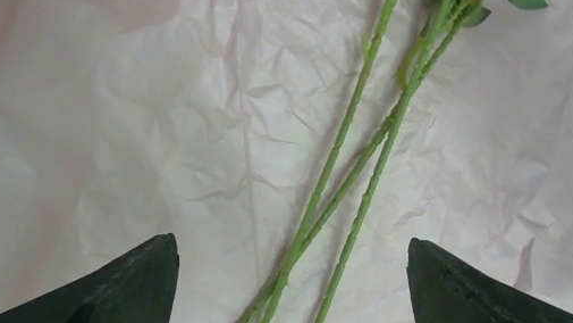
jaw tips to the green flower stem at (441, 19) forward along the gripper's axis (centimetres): 17.3
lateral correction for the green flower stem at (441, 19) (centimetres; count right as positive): +8.6
